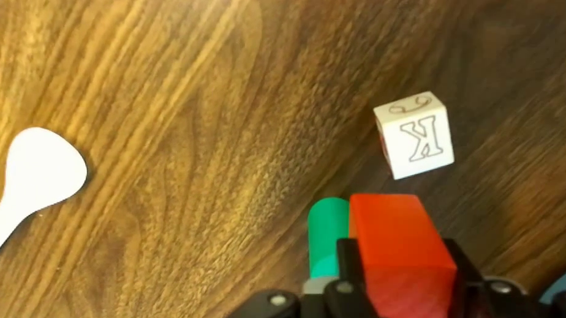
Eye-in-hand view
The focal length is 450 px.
What width must the gripper clear to close on the pale lettered cube at <416, 137>? [m] A rough figure will do. Digits only.
0.03

Give me the range from the camera to the orange block at <405, 237>. [m] A rough figure will do. Digits only.
0.15

